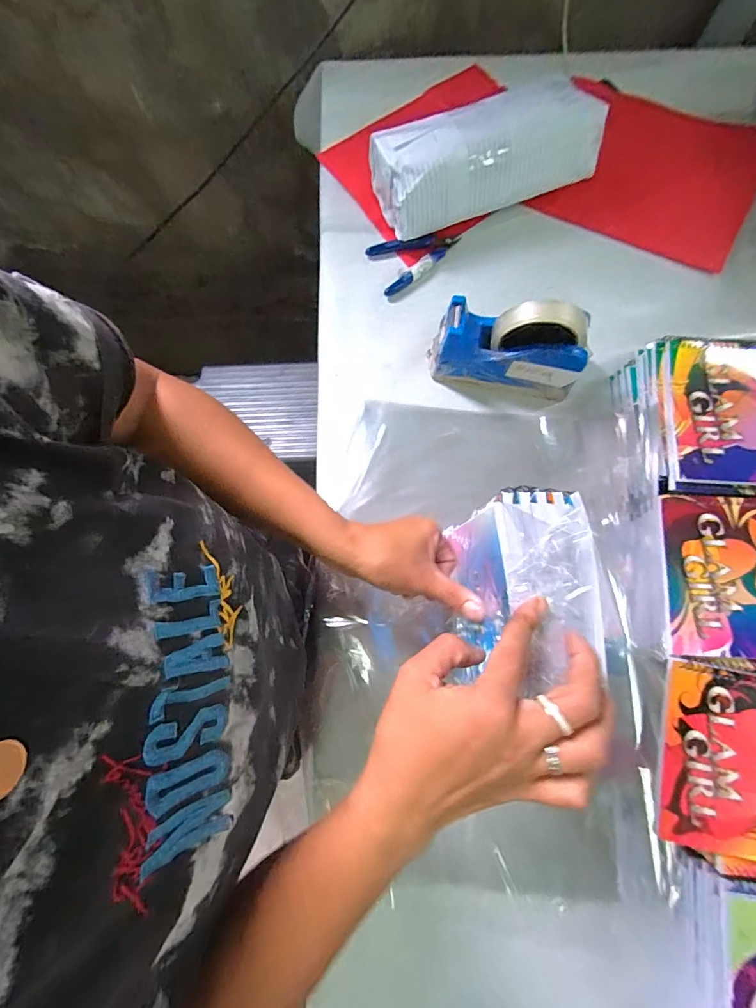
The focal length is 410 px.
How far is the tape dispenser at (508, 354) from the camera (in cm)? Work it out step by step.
Endpoints: (434, 338), (588, 361)
Real size ≈ 16.8 cm
Apparent size = √((588 − 434)² + (361 − 338)²) = 156 px
Depth = focal length × real size / apparent size = 410 × 16.8 / 156 = 44.2 cm
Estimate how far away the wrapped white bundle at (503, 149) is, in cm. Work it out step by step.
Endpoints: (372, 190), (607, 114)
Real size ≈ 29.5 cm
Apparent size = √((607 − 372)² + (190 − 114)²) = 247 px
Depth = focal length × real size / apparent size = 410 × 29.5 / 247 = 49.0 cm
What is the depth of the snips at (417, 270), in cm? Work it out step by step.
Endpoints: (365, 254), (459, 237)
Real size ≈ 12.0 cm
Apparent size = √((459 − 365)² + (254 − 237)²) = 96 px
Depth = focal length × real size / apparent size = 410 × 12.0 / 96 = 51.2 cm
